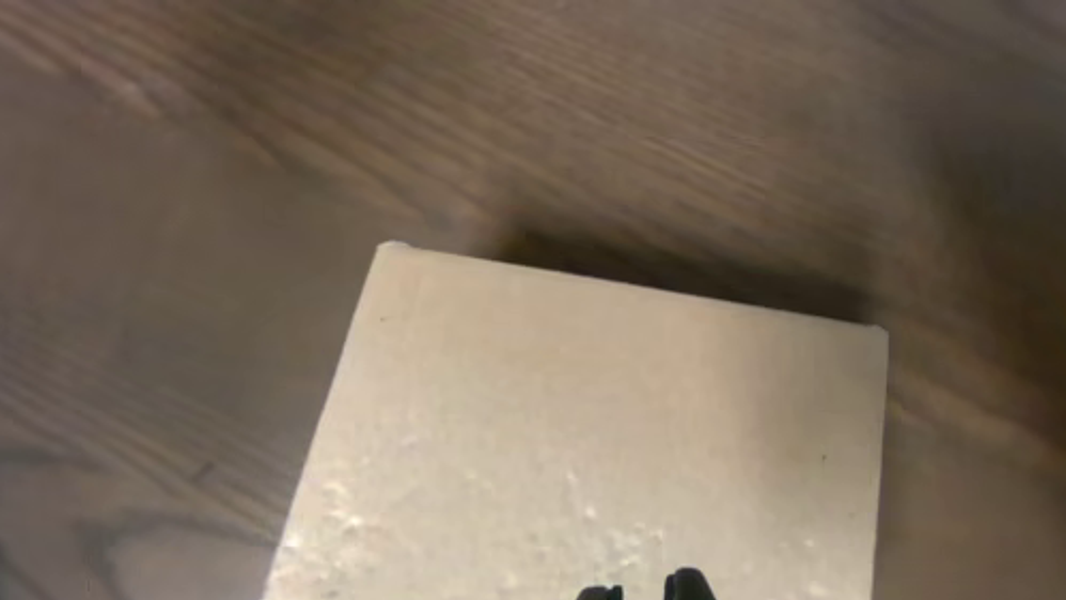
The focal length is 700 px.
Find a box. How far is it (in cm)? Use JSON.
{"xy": [588, 462], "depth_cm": 25.0}
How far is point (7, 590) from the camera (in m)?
0.35
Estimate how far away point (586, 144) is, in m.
0.37
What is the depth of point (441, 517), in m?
0.24
